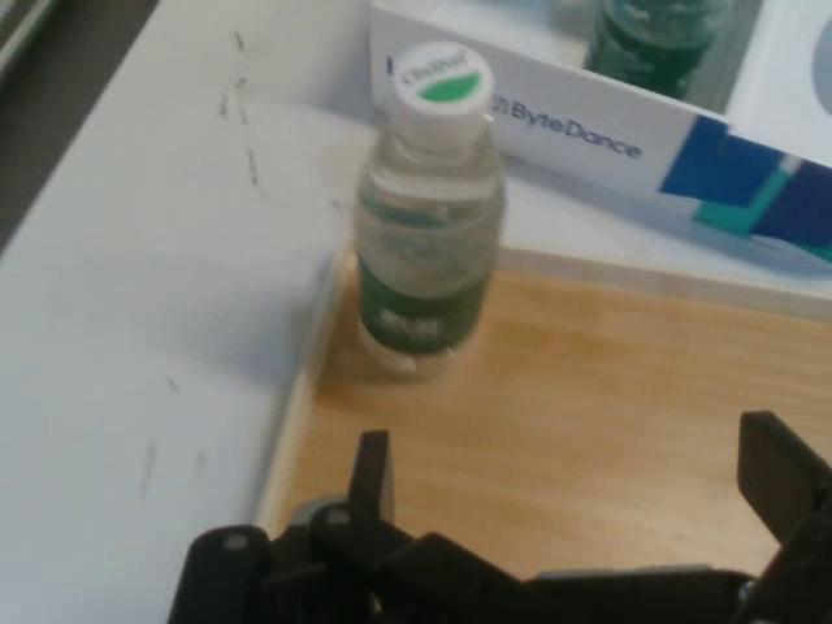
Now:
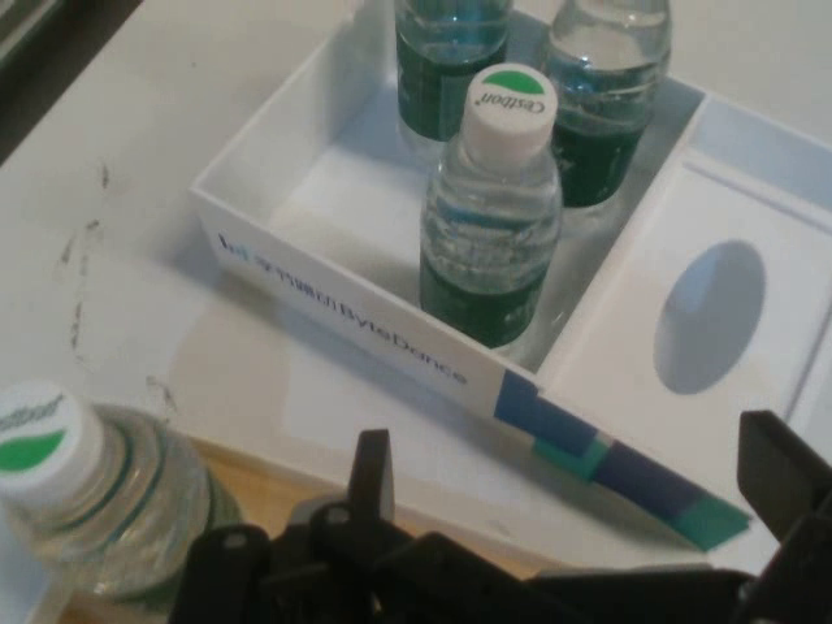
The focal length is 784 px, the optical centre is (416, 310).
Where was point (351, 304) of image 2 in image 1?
[527, 98]
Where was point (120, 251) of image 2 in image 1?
[273, 101]
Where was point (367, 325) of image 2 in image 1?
[538, 121]
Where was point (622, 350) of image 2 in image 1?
[786, 94]
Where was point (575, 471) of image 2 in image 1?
[737, 228]
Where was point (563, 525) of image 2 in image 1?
[736, 274]
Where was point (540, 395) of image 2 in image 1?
[729, 133]
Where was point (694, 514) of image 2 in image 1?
out of view
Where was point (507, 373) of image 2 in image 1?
[696, 119]
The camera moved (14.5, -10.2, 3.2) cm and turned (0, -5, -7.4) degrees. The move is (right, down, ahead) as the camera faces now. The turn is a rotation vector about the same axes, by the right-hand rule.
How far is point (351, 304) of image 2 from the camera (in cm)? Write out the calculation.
Same point in image 1: (527, 98)
Lens distortion: small
With the camera's turn undone = (527, 98) rotated by (0, 5, 7.4) degrees = (625, 115)
Parallax in x = 625 - 351 = 274 px
Pixels from centre = 625 - 416 = 209 px
Depth = (focal length · move right - pixels from centre · move ahead) / parallax = (784 · 14.5 - 209 · 3.2) / 274 = (11368 - 668.8) / 274 = 10699.2 / 274 = 39.0 cm
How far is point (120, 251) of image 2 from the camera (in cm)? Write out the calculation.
Same point in image 1: (273, 101)
Lens distortion: small
With the camera's turn undone = (273, 101) rotated by (0, 5, 7.4) degrees = (370, 91)
Parallax in x = 370 - 120 = 250 px
Pixels from centre = 370 - 416 = -46 px
Depth = (focal length · move right - pixels from centre · move ahead) / parallax = (784 · 14.5 - (-46) · 3.2) / 250 = (11368 - (-147.2)) / 250 = 11515.2 / 250 = 46.1 cm
